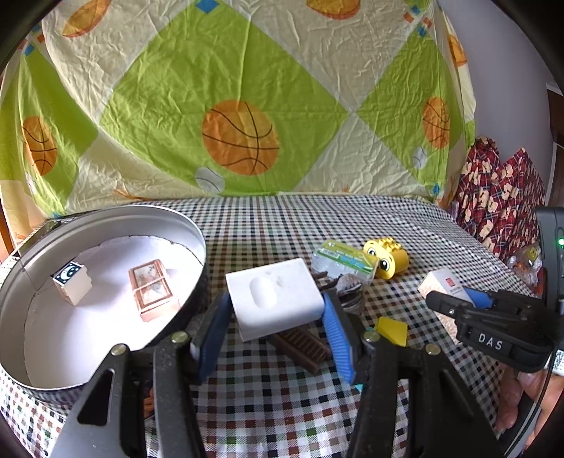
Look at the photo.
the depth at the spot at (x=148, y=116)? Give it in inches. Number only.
12.1
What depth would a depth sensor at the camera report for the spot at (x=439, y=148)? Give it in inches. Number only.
18.0
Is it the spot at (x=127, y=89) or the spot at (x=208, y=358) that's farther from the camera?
spot at (x=127, y=89)
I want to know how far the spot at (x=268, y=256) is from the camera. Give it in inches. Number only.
11.3
